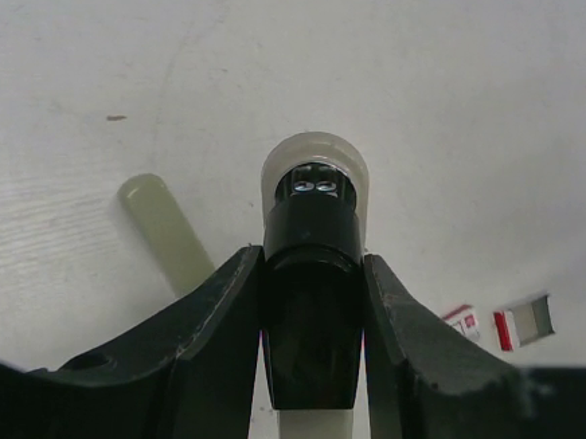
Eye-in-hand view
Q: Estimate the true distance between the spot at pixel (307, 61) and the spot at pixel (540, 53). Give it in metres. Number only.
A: 0.295
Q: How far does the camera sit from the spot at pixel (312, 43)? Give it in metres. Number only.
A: 0.443
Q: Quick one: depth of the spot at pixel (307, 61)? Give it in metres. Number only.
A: 0.439
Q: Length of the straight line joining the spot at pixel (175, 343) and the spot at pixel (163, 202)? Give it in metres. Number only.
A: 0.254
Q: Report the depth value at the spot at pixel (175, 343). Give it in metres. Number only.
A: 0.086
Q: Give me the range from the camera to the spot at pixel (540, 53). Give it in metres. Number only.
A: 0.561
